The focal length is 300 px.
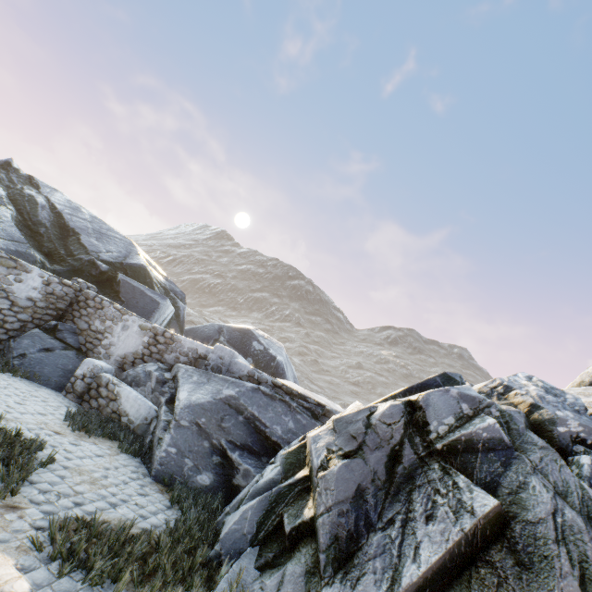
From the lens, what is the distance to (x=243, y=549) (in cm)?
448

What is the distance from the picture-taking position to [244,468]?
22.1 ft

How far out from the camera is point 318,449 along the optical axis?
4.98 m

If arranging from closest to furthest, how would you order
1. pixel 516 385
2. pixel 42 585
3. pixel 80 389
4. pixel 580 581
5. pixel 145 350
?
pixel 580 581 < pixel 42 585 < pixel 516 385 < pixel 80 389 < pixel 145 350

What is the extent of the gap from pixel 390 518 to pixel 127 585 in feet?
11.1

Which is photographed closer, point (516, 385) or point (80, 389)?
point (516, 385)

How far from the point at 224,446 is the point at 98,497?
2635 mm

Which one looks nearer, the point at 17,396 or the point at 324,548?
the point at 324,548

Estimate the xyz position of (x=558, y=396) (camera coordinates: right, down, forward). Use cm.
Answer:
(459, 175, 518)

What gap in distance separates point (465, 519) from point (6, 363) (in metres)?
11.7

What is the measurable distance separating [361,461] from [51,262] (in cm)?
1498

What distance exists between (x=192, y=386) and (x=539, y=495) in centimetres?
721

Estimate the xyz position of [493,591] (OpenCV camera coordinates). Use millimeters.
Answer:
(2039, 3052, 3057)

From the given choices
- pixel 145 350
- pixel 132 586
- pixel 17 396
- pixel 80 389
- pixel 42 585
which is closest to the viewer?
pixel 42 585

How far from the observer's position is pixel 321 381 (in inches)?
1886

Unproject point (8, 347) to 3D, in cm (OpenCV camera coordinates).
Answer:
(-885, 158, 912)

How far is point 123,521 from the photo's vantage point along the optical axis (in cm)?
470

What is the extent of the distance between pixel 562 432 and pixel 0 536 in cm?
750

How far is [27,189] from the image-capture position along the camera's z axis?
14758mm

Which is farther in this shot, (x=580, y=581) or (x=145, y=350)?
(x=145, y=350)

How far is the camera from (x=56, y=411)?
24.6ft

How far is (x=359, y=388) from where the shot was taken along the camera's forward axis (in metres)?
53.6

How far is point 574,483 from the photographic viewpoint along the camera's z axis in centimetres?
360
